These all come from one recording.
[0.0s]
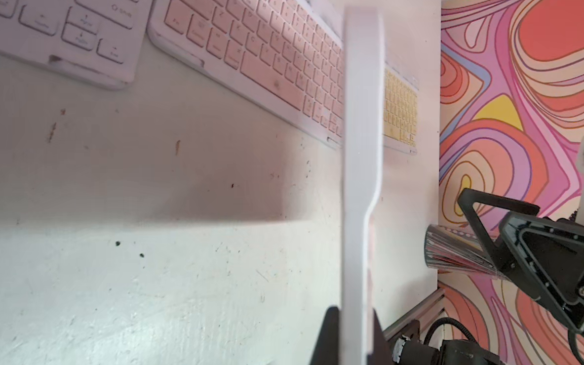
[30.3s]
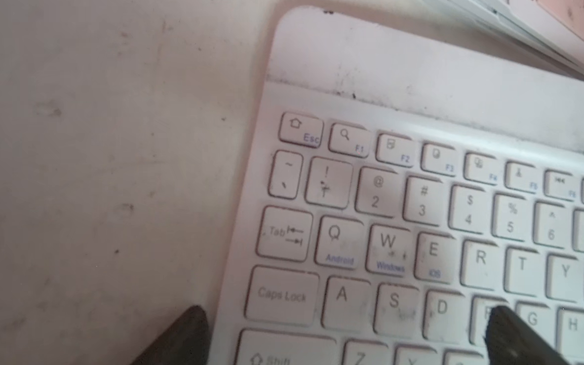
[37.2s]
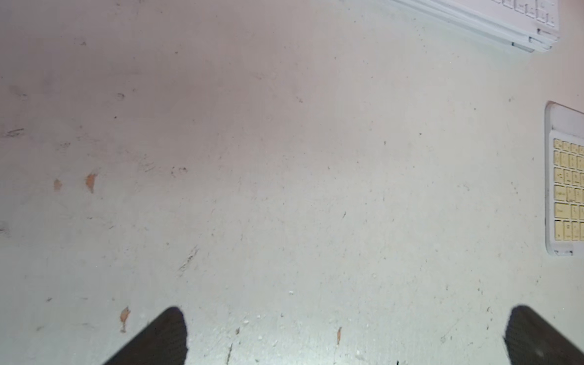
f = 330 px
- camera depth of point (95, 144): 0.175 m
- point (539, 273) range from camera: 0.301 m
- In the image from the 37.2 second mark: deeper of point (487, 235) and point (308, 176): point (487, 235)
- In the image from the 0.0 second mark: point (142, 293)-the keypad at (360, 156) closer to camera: the keypad at (360, 156)
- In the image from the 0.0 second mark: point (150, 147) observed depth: 0.228 m
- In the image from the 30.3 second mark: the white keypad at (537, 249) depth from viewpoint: 0.117 m
